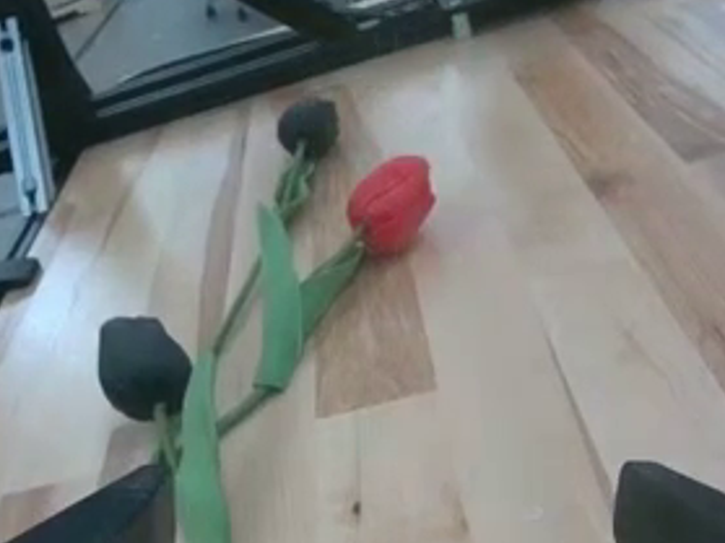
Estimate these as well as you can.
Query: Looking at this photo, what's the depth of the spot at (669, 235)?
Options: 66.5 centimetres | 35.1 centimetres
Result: 35.1 centimetres
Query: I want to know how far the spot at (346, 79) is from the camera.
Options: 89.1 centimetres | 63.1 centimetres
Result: 63.1 centimetres
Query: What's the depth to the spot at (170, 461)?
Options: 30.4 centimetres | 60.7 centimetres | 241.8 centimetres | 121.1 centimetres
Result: 30.4 centimetres
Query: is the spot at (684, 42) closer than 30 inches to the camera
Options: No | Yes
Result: Yes
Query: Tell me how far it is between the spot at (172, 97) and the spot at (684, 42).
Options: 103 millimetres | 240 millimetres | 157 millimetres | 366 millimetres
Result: 366 millimetres
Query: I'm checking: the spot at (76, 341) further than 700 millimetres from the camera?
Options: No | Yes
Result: No
